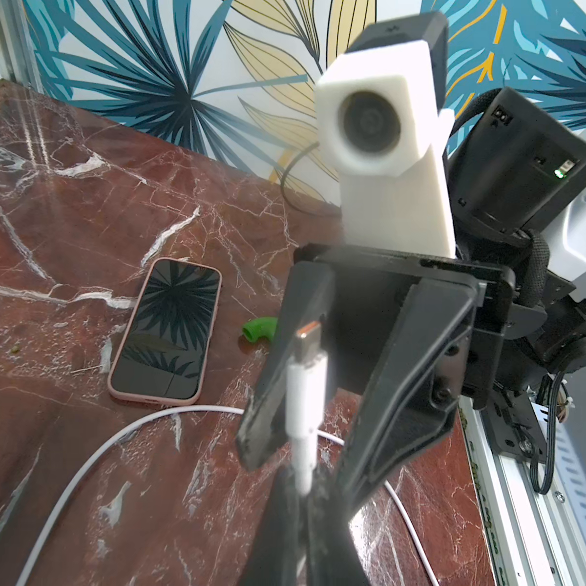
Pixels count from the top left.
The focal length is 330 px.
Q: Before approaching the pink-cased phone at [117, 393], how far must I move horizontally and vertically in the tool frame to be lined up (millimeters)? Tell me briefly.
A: Move 146 millimeters left and 99 millimeters down.
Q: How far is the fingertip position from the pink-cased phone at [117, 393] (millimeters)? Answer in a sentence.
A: The distance separating the pink-cased phone at [117, 393] from the fingertips is 223 millimeters.
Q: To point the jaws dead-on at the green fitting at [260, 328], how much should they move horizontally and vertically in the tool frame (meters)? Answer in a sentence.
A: It's 0.041 meters left and 0.095 meters down in the gripper's frame.
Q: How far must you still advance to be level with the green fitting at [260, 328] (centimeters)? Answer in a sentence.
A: The green fitting at [260, 328] lies ahead of the gripper tips, along the gripper axis, by 22.1 centimeters.
